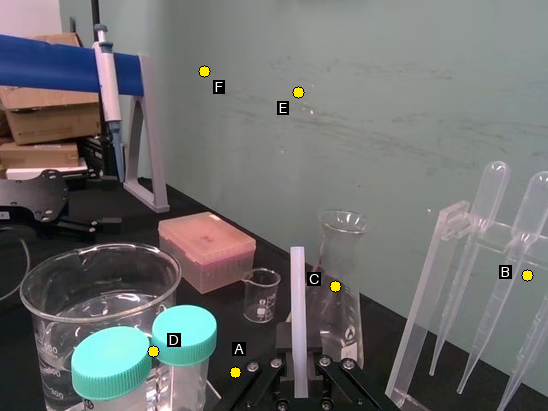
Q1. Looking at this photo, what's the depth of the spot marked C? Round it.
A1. About 28cm

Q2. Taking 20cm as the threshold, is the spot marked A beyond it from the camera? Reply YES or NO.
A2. YES

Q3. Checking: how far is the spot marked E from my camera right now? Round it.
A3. About 82cm

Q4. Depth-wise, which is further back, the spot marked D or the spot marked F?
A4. The spot marked F

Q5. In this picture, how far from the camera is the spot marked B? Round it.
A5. About 54cm

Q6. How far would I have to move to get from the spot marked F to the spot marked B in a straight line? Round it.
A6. About 102cm

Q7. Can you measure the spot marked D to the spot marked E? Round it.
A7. About 75cm

